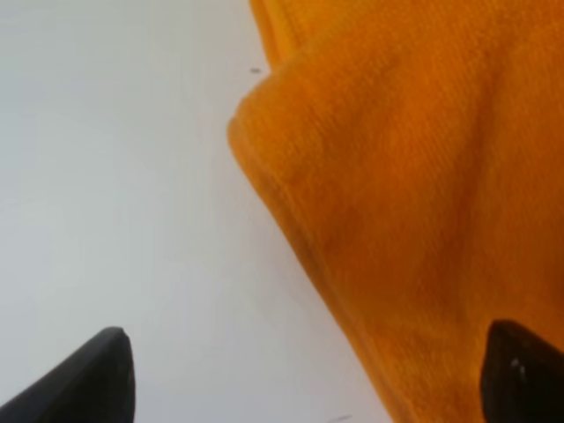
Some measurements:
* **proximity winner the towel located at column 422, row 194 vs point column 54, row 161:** the towel located at column 422, row 194
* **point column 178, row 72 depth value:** 0.172 m
